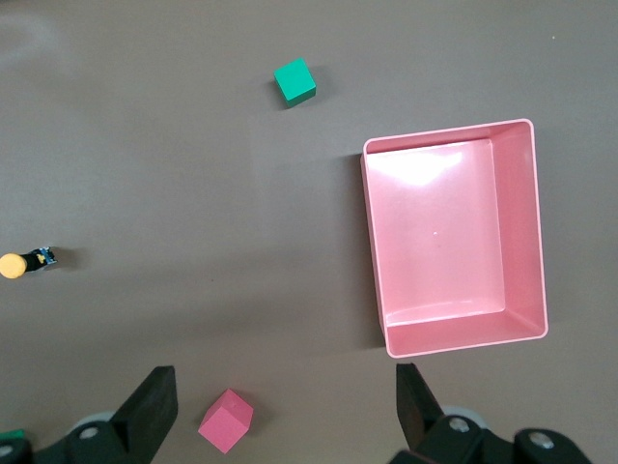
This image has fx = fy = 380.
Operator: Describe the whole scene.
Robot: An empty pink rectangular bin sits on a plain grey surface, with a green cube and a pink cube lying outside it. A small object with a round yellow end and a dark body is at the left edge. Two black gripper fingers reach in from the bottom, and a bit of something green shows at the lower left edge.
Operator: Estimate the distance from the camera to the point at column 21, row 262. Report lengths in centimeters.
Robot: 55.0 centimeters or so.
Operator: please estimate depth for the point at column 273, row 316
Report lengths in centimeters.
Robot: The point at column 273, row 316 sits about 65.0 centimeters away.
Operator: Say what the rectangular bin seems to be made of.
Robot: Shiny, smooth plastic
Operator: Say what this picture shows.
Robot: A view past a black gripper of a grey surface holding an empty pink bin, two coloured cubes and a small yellow-ended object.
